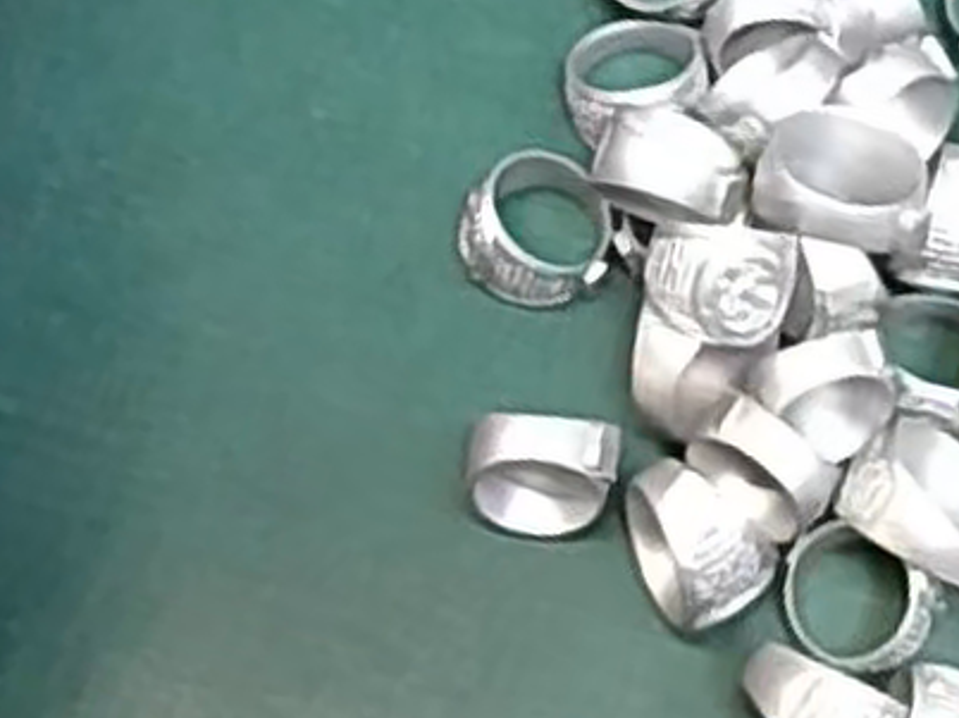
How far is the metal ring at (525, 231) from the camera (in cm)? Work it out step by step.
Edges: (535, 149), (535, 312)
Physical size ≈ 2.9 cm
Size in pixels = 312 - 149 = 163 px
Focal length ≈ 1760 px
Depth = focal length * physical size / size in pixels = 1760 * 2.9 / 163 = 31.3 cm
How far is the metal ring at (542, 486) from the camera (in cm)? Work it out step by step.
Edges: (463, 477), (620, 477)
Physical size ≈ 2.5 cm
Size in pixels = 620 - 463 = 157 px
Depth = focal length * physical size / size in pixels = 1760 * 2.5 / 157 = 28.0 cm
